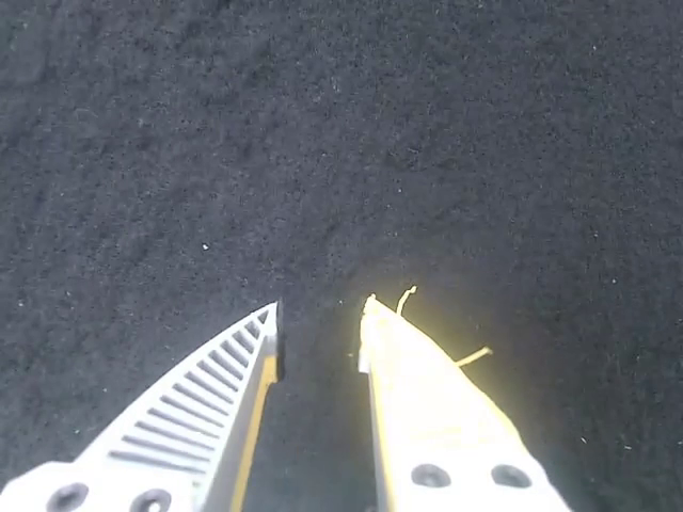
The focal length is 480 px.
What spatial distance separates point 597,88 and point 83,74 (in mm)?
203

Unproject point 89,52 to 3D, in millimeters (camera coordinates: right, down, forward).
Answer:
(-93, -76, 188)

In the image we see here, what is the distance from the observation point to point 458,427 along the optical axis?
86mm

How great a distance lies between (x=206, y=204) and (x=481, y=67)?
123 mm

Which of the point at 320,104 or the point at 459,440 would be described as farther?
the point at 320,104

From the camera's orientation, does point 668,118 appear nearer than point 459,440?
No

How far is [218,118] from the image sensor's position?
183mm

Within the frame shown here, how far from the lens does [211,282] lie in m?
0.16

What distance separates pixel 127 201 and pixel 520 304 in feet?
0.47

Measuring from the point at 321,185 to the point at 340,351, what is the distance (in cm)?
6.0

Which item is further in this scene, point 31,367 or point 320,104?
point 320,104

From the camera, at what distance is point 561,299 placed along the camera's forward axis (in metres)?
0.17

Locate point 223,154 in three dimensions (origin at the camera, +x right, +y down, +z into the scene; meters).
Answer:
(-0.039, -0.035, 0.178)

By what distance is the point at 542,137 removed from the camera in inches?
7.51

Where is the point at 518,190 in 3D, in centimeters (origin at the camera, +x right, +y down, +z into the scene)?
(7.0, -2.2, 18.2)

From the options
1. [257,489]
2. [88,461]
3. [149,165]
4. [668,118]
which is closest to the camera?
[88,461]

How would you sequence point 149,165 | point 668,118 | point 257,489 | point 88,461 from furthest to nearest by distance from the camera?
point 668,118, point 149,165, point 257,489, point 88,461

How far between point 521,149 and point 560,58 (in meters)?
0.05

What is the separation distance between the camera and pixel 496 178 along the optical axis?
183 mm

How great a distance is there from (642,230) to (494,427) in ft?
0.44

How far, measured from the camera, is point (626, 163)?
190mm

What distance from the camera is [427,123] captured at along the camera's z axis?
0.19 metres

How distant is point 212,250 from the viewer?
167mm
